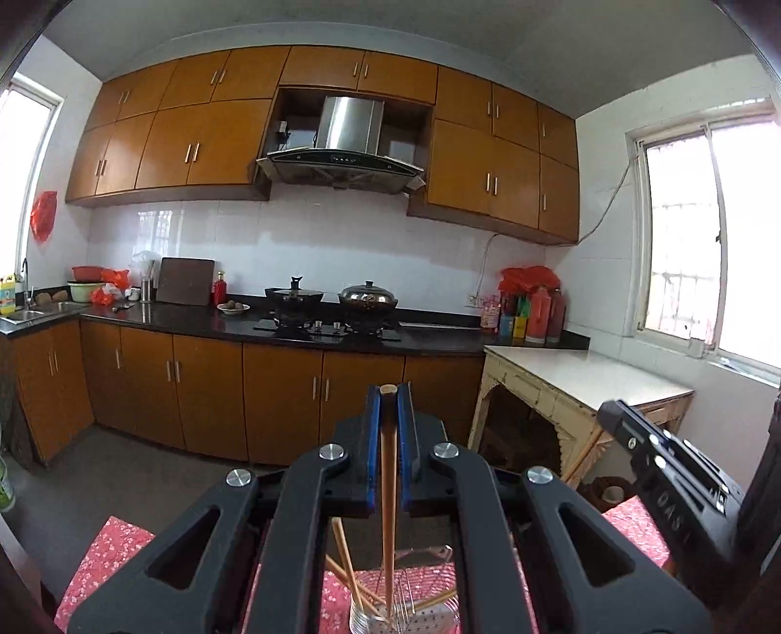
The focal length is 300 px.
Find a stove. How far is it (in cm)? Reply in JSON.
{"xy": [321, 331], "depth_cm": 141.9}
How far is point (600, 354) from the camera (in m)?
1.435
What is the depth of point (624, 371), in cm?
106.9
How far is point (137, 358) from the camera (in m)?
1.111
